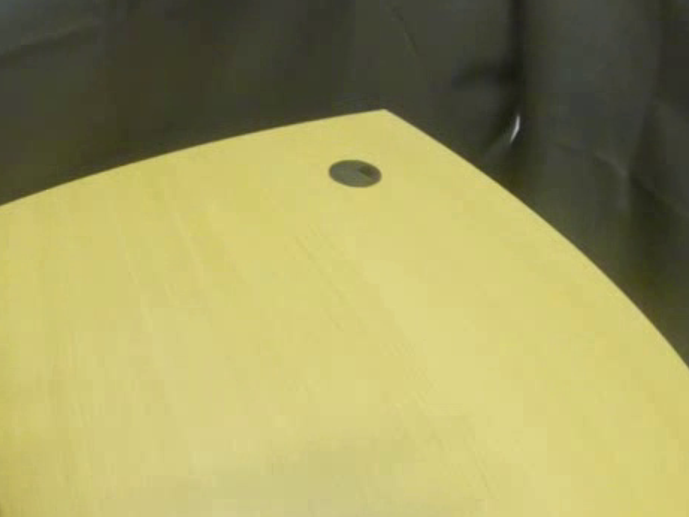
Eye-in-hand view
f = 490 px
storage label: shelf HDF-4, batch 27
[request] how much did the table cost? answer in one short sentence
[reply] i can't tell what the table cost from a photo.
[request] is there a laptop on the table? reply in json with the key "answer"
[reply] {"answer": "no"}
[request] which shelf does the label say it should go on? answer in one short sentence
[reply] it should go on shelf HDF-4.
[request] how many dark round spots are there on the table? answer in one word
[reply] one
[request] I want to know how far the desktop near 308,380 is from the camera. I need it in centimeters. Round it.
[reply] I'd say 30 cm.
